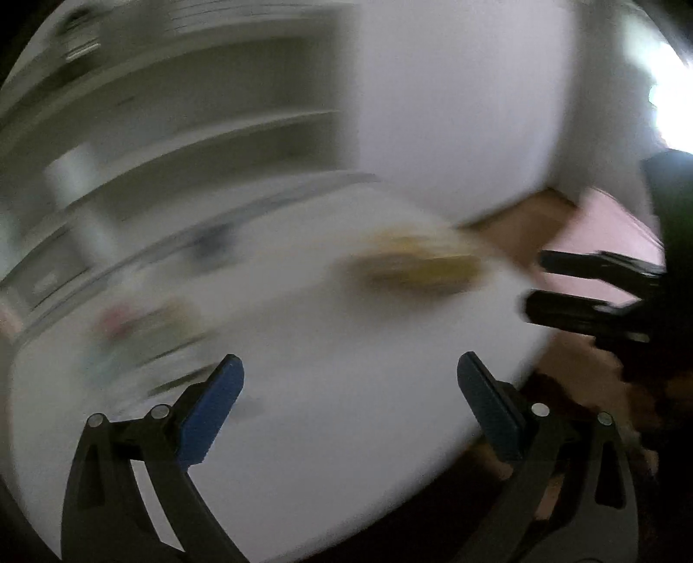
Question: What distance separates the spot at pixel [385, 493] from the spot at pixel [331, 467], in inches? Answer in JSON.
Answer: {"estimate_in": 1.6}

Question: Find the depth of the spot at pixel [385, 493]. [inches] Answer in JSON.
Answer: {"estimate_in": 5.3}

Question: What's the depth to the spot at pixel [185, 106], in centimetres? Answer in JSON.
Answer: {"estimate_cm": 33.9}

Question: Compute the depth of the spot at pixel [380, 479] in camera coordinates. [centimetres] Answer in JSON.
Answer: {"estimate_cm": 14.2}

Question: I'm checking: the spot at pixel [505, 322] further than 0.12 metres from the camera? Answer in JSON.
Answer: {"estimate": true}

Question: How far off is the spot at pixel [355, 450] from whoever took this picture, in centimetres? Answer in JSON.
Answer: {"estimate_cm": 15.8}

